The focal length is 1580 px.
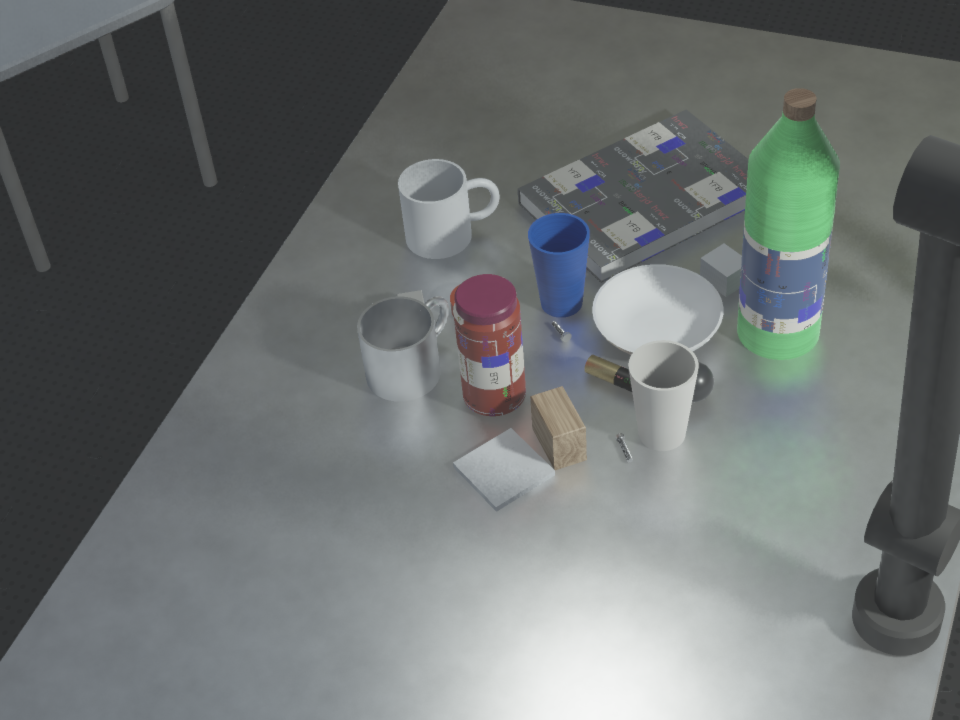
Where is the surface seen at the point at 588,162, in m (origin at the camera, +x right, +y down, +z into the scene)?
(0.130, -0.236, 1.890)

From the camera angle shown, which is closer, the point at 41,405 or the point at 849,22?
the point at 41,405

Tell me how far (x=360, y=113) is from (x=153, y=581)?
6.444 ft

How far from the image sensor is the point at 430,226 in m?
1.791

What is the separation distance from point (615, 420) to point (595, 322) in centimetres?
11.8

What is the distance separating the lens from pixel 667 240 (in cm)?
180.3

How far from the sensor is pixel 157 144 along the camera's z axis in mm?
3331

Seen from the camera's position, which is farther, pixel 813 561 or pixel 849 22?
pixel 849 22

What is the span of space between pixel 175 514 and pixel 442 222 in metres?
0.452

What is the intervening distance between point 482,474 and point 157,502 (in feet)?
1.086

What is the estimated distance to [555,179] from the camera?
187.2cm

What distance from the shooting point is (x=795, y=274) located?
1591mm

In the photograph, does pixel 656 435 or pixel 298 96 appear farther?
pixel 298 96

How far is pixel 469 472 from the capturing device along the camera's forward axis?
159.4cm

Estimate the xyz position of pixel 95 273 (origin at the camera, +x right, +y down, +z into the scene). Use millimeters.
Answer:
(-744, -167, 3065)

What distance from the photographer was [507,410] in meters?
1.643

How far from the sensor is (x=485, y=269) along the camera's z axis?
1809mm
